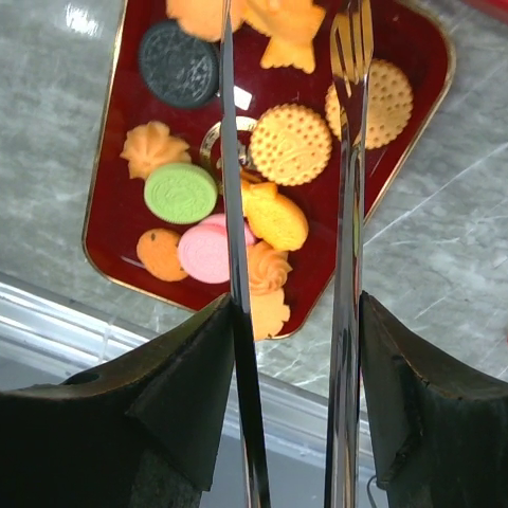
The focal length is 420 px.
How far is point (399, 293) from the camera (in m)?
0.314
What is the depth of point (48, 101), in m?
0.255
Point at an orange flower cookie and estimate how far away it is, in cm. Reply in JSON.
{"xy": [149, 147], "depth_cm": 25.3}
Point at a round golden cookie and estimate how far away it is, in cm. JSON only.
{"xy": [290, 142], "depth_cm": 24.3}
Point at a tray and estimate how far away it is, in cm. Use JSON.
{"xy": [411, 37], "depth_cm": 21.7}
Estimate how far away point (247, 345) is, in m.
0.124
